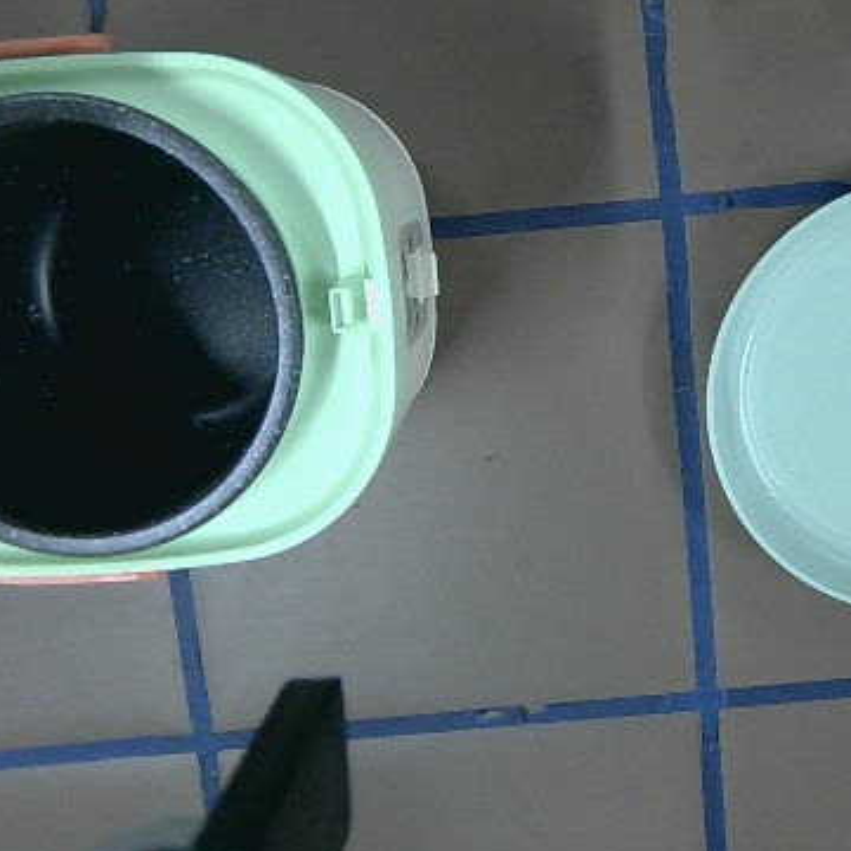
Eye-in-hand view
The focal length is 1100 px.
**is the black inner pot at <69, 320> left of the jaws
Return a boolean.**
True

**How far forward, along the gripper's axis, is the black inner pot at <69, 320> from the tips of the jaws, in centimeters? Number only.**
28.3

